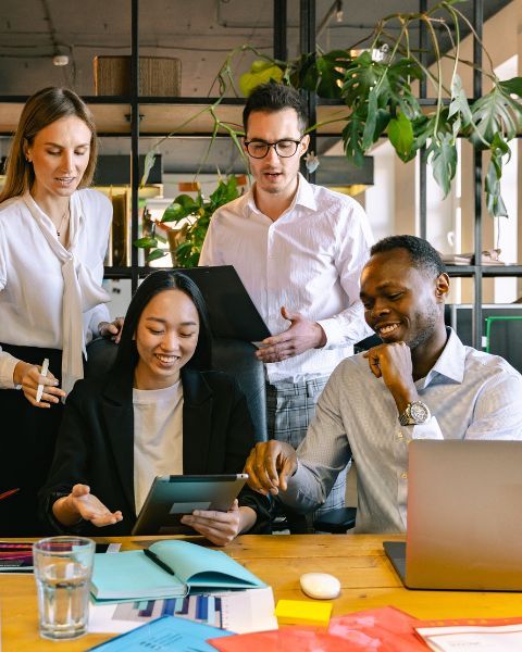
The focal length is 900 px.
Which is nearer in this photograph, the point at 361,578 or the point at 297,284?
the point at 361,578

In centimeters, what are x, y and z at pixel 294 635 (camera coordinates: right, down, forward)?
(4, 40, 117)

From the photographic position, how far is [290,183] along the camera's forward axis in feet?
8.51

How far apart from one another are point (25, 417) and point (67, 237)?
0.49 meters

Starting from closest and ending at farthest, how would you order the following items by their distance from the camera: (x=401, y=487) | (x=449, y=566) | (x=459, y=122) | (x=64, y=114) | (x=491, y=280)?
(x=449, y=566) < (x=401, y=487) < (x=64, y=114) < (x=459, y=122) < (x=491, y=280)

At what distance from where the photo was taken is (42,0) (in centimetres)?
710

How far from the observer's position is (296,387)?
2.52m

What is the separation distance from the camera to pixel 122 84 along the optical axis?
3.45 meters

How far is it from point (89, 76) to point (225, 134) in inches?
221

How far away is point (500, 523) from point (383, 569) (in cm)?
25

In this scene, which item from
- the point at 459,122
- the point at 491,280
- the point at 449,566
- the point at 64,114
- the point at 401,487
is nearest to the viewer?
the point at 449,566

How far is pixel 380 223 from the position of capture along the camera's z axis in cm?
1205

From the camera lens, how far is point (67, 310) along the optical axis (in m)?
2.32

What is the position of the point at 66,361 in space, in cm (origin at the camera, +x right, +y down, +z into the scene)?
(-50, 9, 230)

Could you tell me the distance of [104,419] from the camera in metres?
2.01

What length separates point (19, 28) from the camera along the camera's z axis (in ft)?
25.5

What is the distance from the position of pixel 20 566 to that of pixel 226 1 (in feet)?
20.9

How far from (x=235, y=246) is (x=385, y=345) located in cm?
88

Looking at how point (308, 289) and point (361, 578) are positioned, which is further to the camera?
point (308, 289)

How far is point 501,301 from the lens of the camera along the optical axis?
26.5ft

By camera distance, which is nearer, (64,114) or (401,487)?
(401,487)

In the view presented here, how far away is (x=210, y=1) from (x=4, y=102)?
4224mm

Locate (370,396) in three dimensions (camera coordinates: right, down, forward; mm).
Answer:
(242, 155, 1992)
